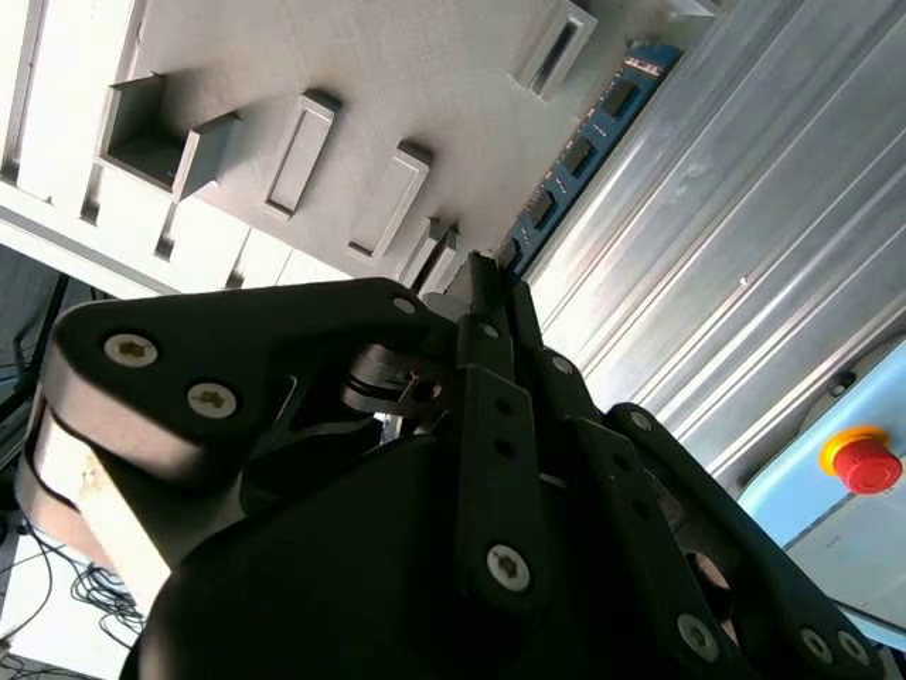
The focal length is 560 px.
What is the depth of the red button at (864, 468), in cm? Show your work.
Actual size: about 2.7 cm
Edge pixels: (847, 486), (885, 448)
Size in pixels = sqrt((885 - 847)^2 + (486 - 448)^2) = 54 px
Depth = focal length * actual size / size in pixels = 560 * 2.7 / 54 = 28.0 cm
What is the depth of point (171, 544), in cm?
6.7
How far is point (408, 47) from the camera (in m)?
0.24
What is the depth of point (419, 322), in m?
0.12
